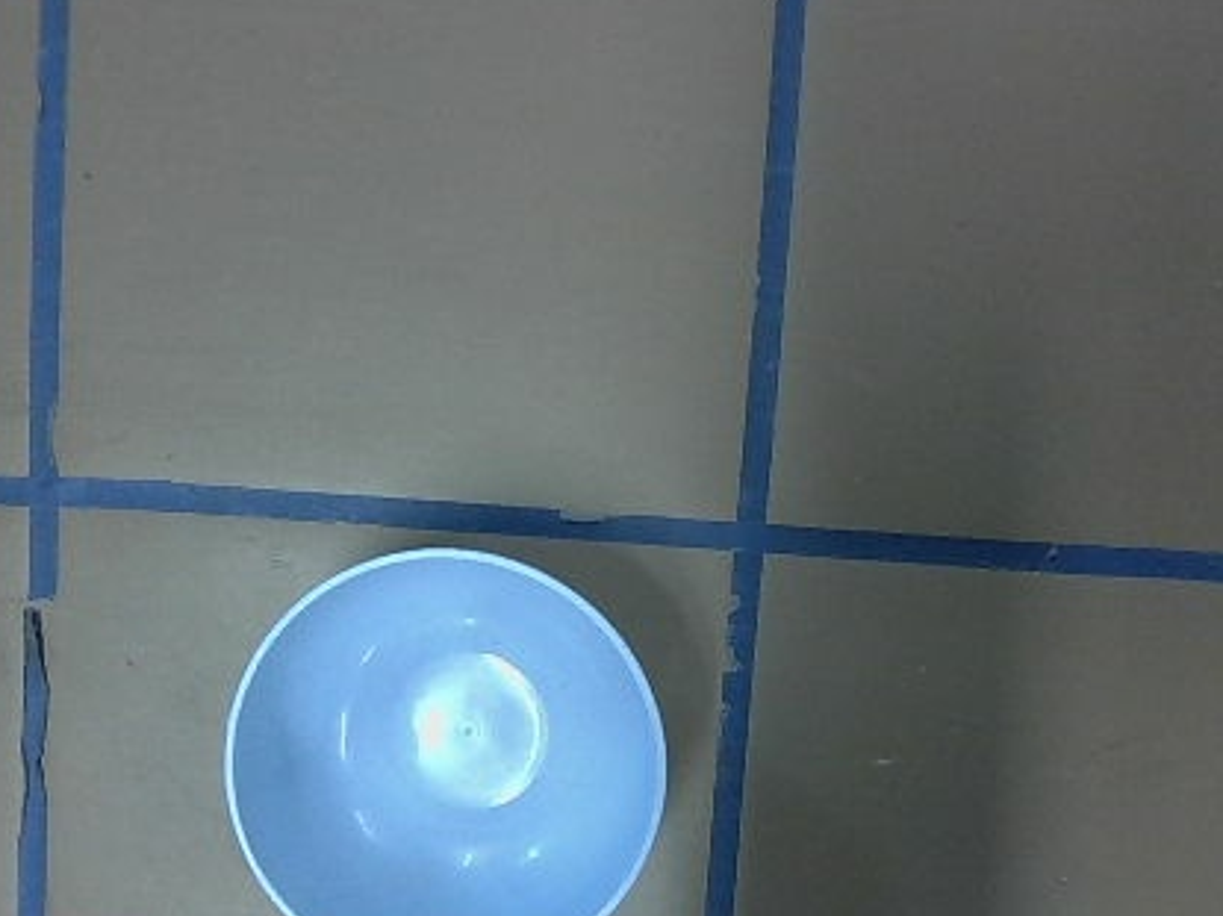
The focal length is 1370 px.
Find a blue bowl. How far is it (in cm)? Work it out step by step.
Pixel: (446, 734)
Edge pixels: (225, 765), (664, 765)
Size in pixels = 664 - 225 = 439 px
Real size ≈ 13.6 cm
Depth = focal length · real size / size in pixels = 1370 · 13.6 / 439 = 42.4 cm
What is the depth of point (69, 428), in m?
0.468
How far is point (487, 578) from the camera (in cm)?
43.3
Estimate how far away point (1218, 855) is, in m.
0.471
